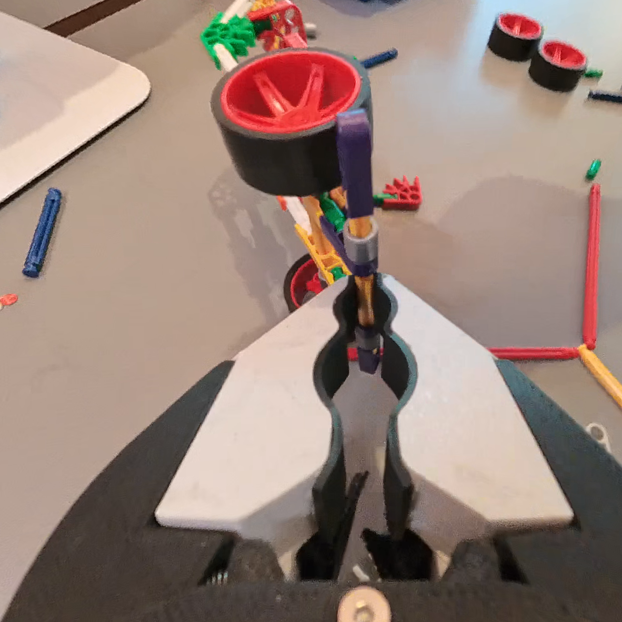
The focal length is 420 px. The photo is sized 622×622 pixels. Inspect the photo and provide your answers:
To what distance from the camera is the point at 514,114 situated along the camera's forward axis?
30.9 cm

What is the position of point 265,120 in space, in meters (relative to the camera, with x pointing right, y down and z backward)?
(-0.011, -0.049, -0.115)

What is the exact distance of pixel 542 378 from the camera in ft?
0.636

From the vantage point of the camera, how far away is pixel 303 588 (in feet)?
0.168

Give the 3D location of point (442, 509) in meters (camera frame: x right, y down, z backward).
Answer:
(0.021, 0.031, -0.063)

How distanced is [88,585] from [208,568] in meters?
0.015

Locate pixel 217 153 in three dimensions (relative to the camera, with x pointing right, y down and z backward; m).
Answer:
(-0.054, -0.097, -0.274)

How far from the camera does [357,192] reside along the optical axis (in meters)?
0.097

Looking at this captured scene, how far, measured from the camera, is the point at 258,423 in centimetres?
8.0

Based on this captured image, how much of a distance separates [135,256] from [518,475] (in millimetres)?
211

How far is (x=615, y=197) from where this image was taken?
10.38 inches

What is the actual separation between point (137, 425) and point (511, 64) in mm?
390

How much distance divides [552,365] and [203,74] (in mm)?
299

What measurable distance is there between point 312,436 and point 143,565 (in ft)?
0.100

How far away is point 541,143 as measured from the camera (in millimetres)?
292

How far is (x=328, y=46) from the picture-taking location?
1.137 feet

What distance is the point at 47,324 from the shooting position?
20.8 centimetres

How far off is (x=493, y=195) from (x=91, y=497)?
0.266 m
